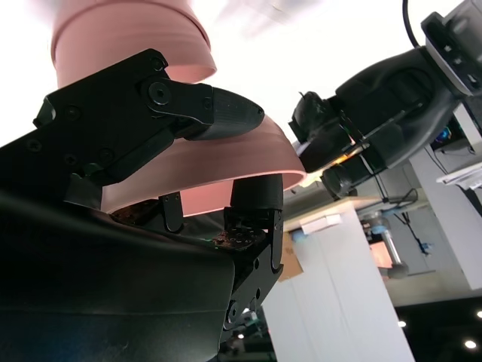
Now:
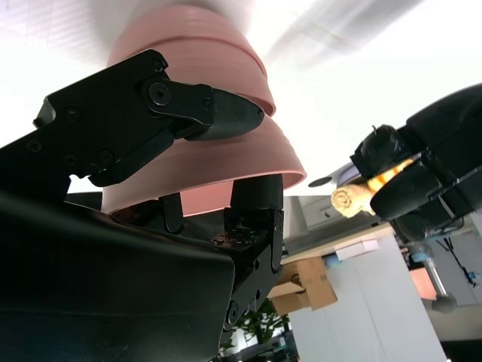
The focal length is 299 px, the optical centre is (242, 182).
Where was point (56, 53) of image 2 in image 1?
out of view
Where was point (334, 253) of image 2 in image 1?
[299, 228]
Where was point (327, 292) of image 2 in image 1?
[293, 264]
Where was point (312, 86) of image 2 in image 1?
[259, 56]
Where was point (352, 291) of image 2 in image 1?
[316, 263]
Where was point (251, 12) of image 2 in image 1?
out of view
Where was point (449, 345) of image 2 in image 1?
[404, 309]
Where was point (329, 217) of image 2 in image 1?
[295, 194]
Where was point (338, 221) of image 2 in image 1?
[304, 197]
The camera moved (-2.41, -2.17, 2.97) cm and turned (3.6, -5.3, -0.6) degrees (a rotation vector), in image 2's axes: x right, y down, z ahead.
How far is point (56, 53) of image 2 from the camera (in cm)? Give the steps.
Match in image 1: out of view, so can't triangulate
Depth ~ 22.3 cm
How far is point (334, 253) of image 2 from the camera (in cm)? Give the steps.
Match in image 1: (299, 228)
Lens distortion: small
With the camera's turn undone = (299, 228) rotated by (-3.6, 5.3, 0.6) degrees = (329, 249)
Shift in x = 329 - 334 = -5 px, too small to triangulate
Depth ~ 199.8 cm
